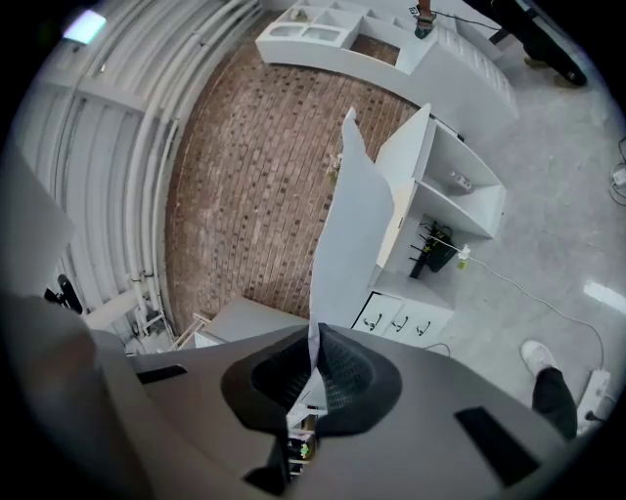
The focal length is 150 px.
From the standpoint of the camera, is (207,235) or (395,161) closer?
(395,161)

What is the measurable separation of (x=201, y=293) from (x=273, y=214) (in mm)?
1285

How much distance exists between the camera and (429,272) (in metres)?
1.106

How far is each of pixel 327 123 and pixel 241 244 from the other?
1266 mm

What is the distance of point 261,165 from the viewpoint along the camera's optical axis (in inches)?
42.16

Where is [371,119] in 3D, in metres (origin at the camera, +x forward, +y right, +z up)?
(0.942, 0.448, 1.112)

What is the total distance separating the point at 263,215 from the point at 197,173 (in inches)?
32.95

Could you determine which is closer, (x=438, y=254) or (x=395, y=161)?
(x=395, y=161)

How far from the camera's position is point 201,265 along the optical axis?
1.335 meters

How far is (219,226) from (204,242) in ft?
0.858

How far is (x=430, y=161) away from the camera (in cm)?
73.7

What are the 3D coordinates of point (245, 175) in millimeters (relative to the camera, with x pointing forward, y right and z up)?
(1093, -595, 659)

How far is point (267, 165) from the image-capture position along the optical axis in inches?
42.13

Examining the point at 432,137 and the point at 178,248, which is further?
the point at 178,248

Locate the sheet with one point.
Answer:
(352, 244)

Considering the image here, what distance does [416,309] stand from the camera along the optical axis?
72.6 cm

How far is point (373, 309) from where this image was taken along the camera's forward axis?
0.706 meters

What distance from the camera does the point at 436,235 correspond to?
1.040m
